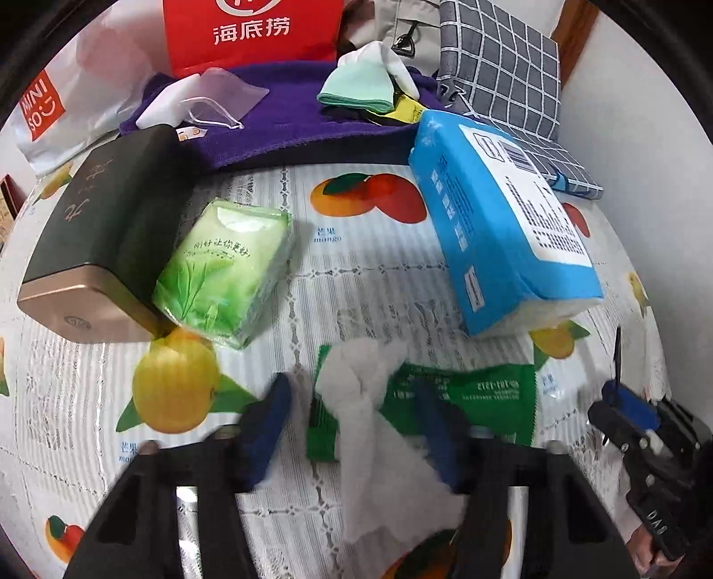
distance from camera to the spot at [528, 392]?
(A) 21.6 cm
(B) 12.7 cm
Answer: (B) 12.7 cm
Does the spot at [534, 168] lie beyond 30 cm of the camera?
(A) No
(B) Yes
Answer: (A) No
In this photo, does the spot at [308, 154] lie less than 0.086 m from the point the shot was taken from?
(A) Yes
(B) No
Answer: (B) No
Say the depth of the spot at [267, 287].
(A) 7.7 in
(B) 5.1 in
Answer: (B) 5.1 in
